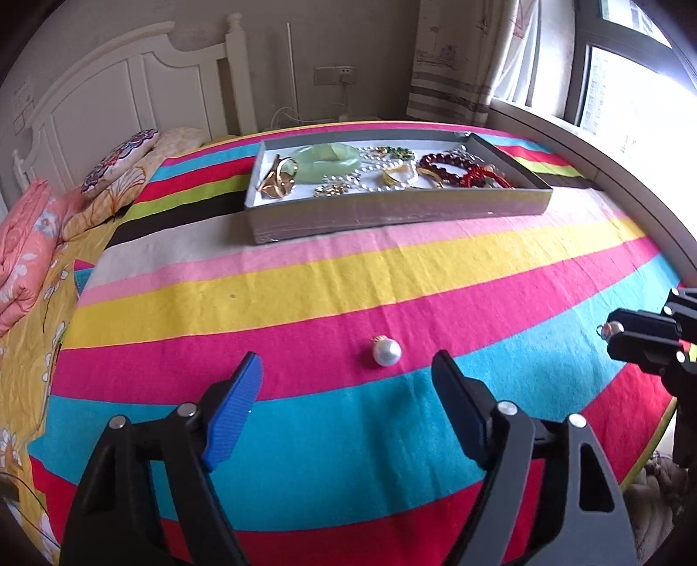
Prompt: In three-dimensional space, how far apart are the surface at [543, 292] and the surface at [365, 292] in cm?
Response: approximately 13.1 cm

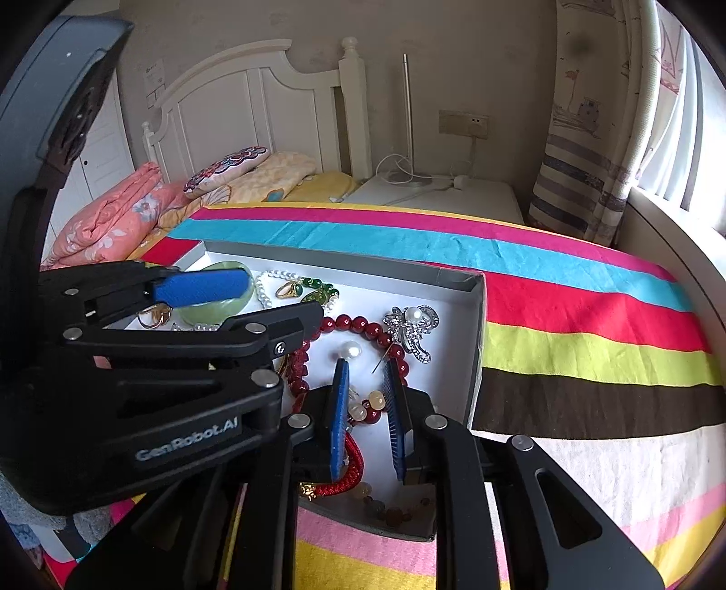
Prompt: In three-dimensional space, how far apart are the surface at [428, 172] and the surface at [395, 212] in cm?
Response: approximately 72.8 cm

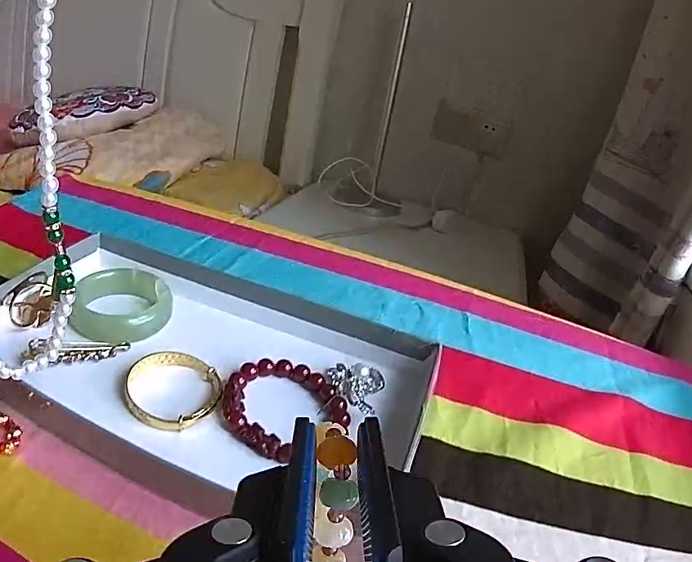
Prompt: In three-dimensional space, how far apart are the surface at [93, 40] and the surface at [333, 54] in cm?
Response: approximately 72.5 cm

